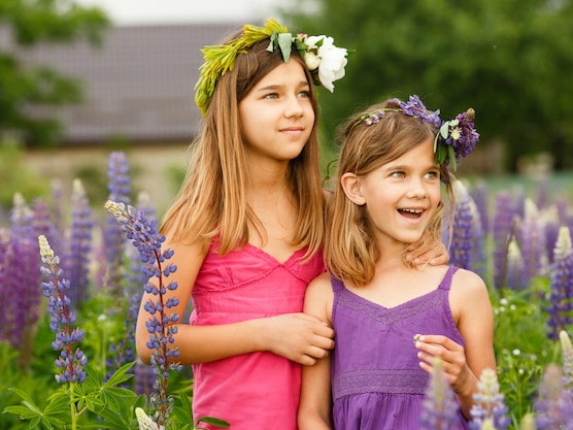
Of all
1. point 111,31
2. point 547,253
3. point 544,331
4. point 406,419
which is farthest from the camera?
point 111,31

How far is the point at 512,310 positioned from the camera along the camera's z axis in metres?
4.20

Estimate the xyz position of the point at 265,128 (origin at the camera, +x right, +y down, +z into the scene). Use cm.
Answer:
(-8, -31, 344)

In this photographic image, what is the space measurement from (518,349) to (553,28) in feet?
90.6

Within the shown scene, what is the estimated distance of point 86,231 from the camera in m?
5.27

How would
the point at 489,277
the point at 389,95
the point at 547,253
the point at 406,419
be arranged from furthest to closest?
1. the point at 547,253
2. the point at 489,277
3. the point at 389,95
4. the point at 406,419

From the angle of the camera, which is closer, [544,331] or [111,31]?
[544,331]

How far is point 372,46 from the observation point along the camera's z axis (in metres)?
28.9

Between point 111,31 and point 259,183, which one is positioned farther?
point 111,31

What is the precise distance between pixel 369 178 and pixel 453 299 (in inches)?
20.3

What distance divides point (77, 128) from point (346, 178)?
2842cm

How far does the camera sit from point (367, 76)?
29867 mm

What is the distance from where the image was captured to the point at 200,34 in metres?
35.3

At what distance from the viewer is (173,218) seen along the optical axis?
3497 mm

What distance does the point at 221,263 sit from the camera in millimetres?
3454

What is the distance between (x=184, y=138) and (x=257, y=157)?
27298 millimetres

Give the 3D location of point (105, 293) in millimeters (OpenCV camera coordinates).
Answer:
(-919, 398, 4862)

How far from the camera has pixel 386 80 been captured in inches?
1192

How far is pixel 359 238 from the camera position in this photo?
132 inches

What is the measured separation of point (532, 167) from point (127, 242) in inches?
1092

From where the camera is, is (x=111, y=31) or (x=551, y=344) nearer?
(x=551, y=344)

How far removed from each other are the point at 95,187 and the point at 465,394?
24944 millimetres

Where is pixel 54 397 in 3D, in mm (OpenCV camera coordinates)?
(-720, 565, 2967)
